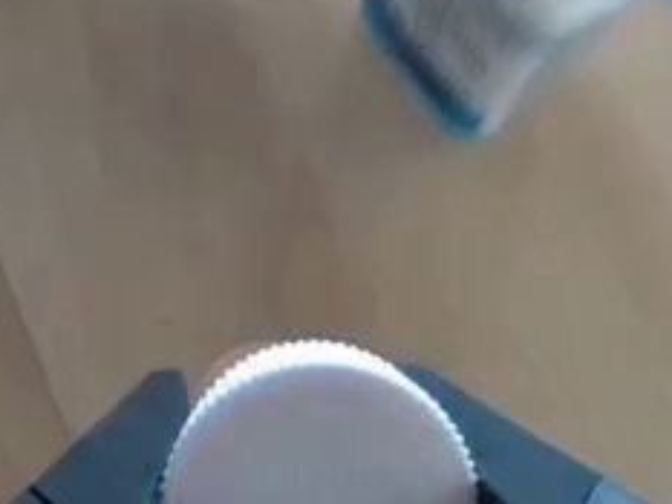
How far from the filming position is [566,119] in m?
0.256

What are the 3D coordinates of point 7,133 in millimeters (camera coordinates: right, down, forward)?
(-81, -29, 222)

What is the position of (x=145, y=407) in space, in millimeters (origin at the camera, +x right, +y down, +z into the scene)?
(-19, 15, 91)

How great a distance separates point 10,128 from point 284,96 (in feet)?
0.228

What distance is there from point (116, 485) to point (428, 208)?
0.174 metres

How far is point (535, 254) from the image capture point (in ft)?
0.795

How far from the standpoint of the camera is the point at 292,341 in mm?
223

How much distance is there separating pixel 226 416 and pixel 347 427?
1.0 centimetres

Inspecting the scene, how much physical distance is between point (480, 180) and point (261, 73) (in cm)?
6.2

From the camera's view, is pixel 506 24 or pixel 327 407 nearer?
pixel 327 407

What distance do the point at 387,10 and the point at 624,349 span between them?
10.1 centimetres

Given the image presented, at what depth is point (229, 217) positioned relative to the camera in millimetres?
228

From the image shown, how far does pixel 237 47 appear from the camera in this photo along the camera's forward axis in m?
0.242

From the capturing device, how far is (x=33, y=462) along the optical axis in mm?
341

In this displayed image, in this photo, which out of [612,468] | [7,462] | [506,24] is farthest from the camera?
[7,462]

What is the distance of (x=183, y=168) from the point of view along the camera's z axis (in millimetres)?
229

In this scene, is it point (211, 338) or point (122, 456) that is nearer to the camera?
point (122, 456)

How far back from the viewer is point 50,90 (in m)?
0.228

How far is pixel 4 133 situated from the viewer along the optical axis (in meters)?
0.222

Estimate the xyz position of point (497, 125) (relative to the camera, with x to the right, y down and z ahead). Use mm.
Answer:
(39, -32, 242)

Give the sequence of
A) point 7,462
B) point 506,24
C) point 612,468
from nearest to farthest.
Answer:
point 506,24, point 612,468, point 7,462

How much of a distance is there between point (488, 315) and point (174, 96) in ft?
0.311

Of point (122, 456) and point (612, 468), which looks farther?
point (612, 468)
